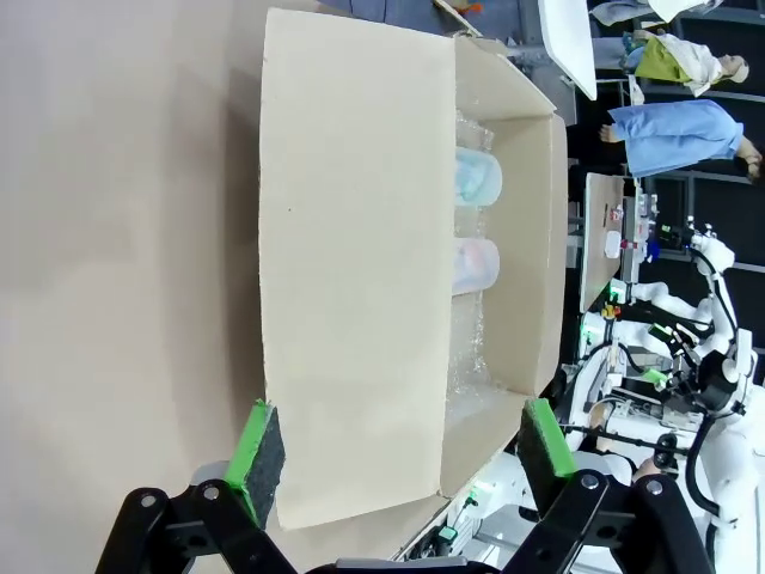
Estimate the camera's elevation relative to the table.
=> The camera is at 24.0 cm.
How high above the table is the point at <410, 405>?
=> It's 9.6 cm up.
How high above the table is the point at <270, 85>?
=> It's 4.7 cm up.
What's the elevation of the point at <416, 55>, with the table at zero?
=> It's 9.1 cm up.
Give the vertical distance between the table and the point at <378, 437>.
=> It's 8.4 cm up.
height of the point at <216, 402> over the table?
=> It's 0.0 cm up.
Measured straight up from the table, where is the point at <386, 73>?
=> Its height is 8.1 cm.
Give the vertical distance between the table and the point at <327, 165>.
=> It's 6.5 cm up.
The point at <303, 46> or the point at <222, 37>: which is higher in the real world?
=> It's the point at <303, 46>.
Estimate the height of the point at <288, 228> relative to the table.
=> It's 5.5 cm up.
